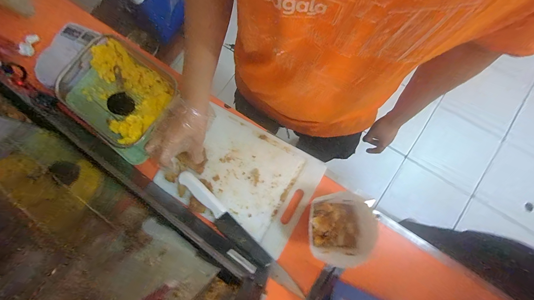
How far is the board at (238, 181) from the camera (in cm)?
53.9
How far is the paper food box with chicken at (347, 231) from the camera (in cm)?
48.3
